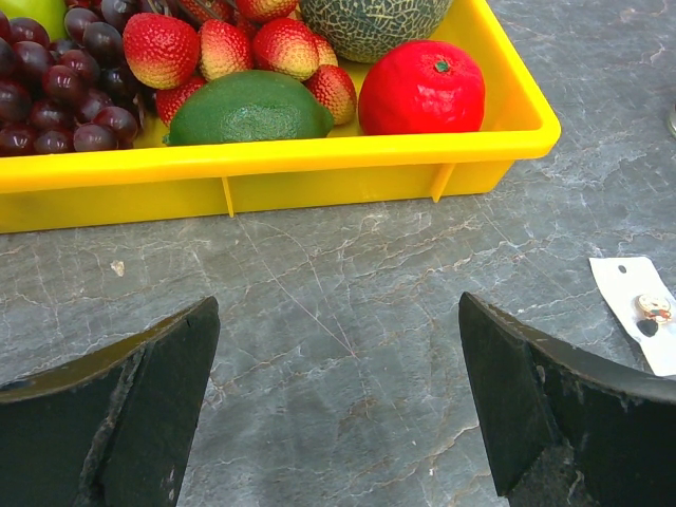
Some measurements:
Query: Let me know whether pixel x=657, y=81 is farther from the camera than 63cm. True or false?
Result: False
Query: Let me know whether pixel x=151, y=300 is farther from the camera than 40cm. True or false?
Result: False
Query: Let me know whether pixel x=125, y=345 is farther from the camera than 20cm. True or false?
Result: False
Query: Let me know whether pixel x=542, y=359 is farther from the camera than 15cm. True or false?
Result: False
